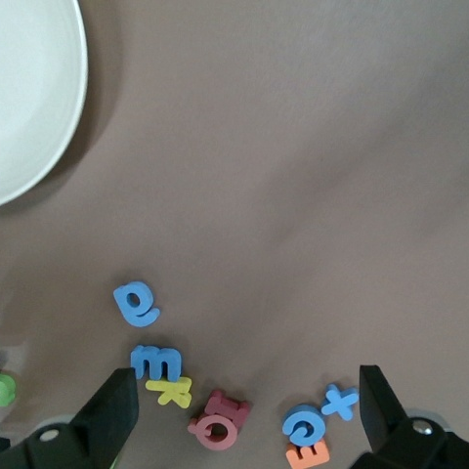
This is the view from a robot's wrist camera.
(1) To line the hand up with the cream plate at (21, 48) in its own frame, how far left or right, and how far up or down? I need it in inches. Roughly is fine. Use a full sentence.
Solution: To line the gripper up with the cream plate at (21, 48) in its own frame, it should move 6 inches to the left and 7 inches up.
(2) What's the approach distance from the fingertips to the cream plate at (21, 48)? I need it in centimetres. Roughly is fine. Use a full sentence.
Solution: The axial distance from the jaws to the cream plate at (21, 48) is 9 centimetres.
